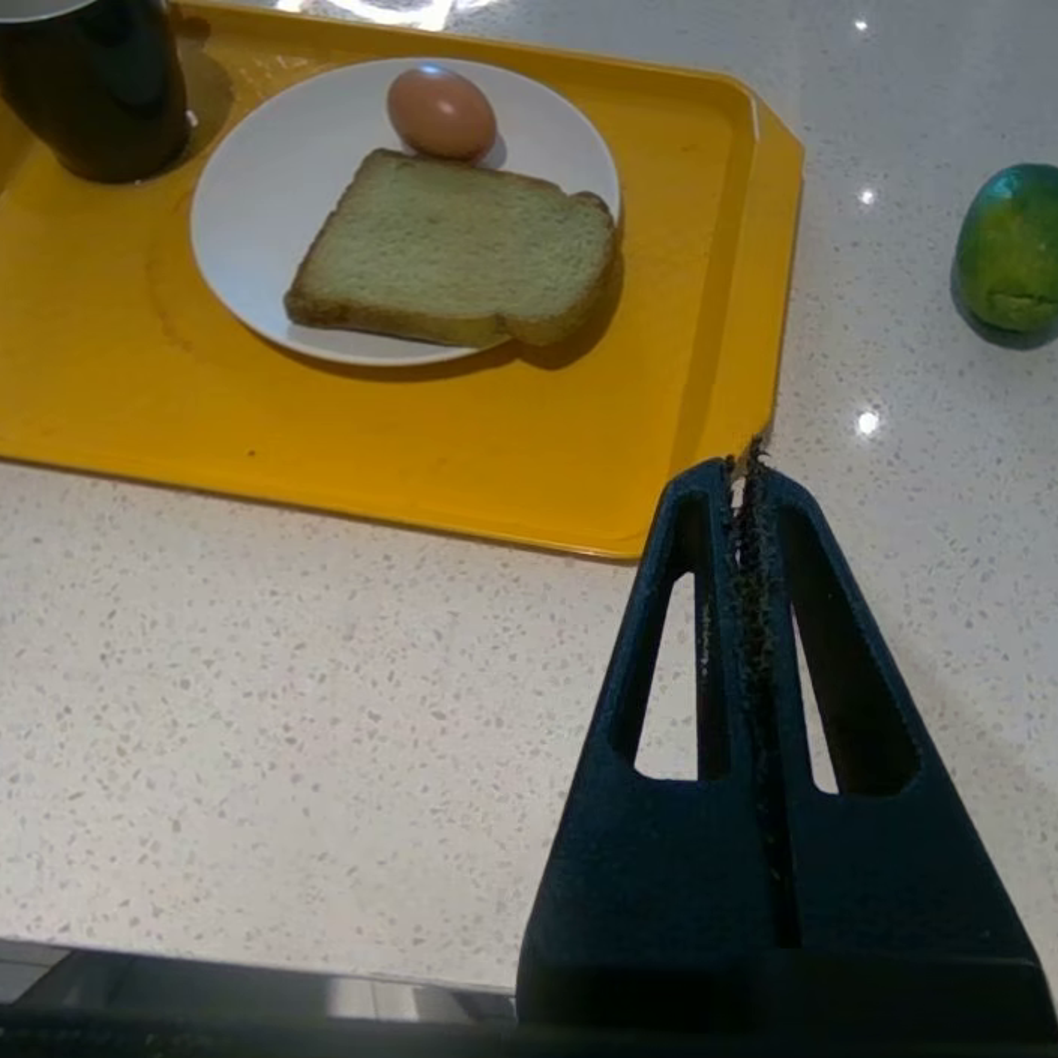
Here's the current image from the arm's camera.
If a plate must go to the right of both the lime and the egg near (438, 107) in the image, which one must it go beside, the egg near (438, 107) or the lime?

the lime

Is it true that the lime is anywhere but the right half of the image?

no

